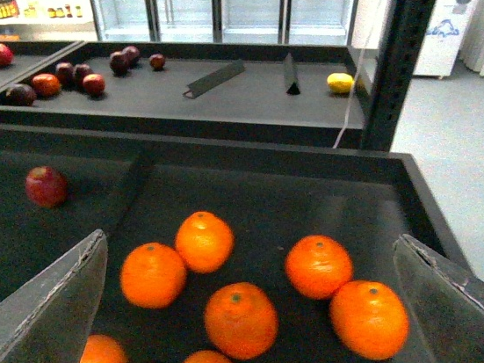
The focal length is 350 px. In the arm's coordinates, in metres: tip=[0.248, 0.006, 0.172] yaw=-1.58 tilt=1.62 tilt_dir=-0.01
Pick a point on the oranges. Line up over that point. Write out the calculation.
Oranges: at (241, 319)
Where the gripper would land: below the picture
Offset right in the picture ≈ 0.006 m
Offset up in the picture ≈ 0.209 m
Picture right, in the arm's axes = (cos(yaw), sin(yaw)) = (cos(-1.58), sin(-1.58)) = (-0.009, -1.000)
Picture up, in the arm's axes = (-sin(yaw), cos(yaw)) = (1.000, -0.009)
Move = offset right · picture right + offset up · picture up = 0.006 · (-0.009, -1.000) + 0.209 · (1.000, -0.009) = (0.209, -0.008) m
Goal = tip + move = (0.248, 0.006) + (0.209, -0.008) = (0.457, -0.002) m
Length of the move = √(0.209² + (-0.008)²) = 0.209 m
Lined up to begin with (within 0.02 m)? 0.209 ≥ 0.02, so no
